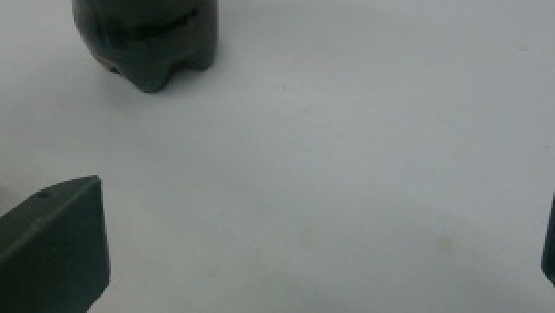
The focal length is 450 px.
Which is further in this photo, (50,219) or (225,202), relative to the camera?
(225,202)

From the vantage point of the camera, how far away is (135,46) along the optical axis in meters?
0.18

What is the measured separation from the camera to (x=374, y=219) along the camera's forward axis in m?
0.16

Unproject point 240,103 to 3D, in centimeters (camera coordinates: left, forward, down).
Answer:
(1.6, 20.1, -2.3)

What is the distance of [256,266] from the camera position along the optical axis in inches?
6.04

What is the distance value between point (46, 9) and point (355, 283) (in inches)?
8.92

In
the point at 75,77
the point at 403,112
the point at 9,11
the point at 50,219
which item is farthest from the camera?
the point at 9,11

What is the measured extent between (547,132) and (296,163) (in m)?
0.10

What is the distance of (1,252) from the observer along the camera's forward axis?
6.3 centimetres

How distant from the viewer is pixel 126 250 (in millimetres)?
160

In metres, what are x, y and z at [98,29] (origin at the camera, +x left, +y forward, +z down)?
(0.071, 0.179, -0.051)

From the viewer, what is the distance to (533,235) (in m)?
0.15

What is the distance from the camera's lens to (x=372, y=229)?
6.28 inches

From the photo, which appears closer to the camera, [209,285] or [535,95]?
[209,285]

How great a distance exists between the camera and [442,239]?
15.6 cm

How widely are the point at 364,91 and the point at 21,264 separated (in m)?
0.16

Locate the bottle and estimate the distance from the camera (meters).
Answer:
(139, 9), 0.170 meters

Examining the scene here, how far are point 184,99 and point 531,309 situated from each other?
157 mm
